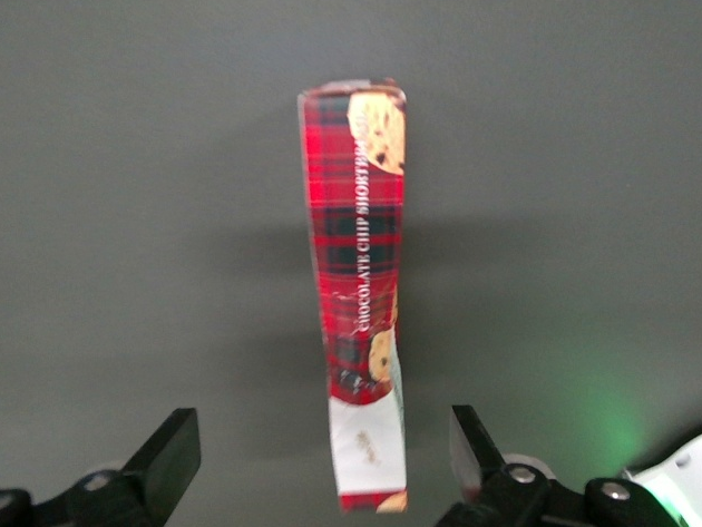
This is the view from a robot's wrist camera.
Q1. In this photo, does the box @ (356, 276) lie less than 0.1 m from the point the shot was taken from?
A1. no

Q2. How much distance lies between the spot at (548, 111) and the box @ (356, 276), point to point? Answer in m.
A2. That's roughly 0.162 m.

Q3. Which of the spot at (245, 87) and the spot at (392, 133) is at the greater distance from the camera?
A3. My answer is the spot at (245, 87).

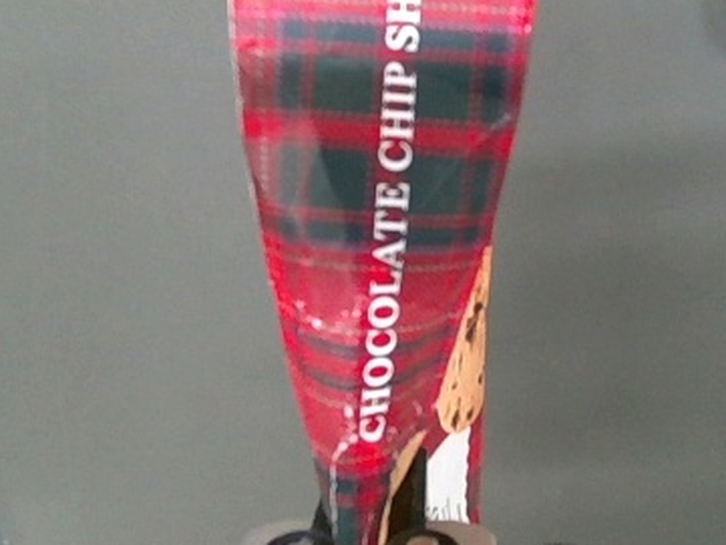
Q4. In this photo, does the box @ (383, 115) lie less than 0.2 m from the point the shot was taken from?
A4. yes

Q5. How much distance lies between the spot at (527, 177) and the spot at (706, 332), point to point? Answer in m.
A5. That's roughly 0.141 m.

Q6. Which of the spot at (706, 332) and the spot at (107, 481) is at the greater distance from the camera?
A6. My answer is the spot at (107, 481).

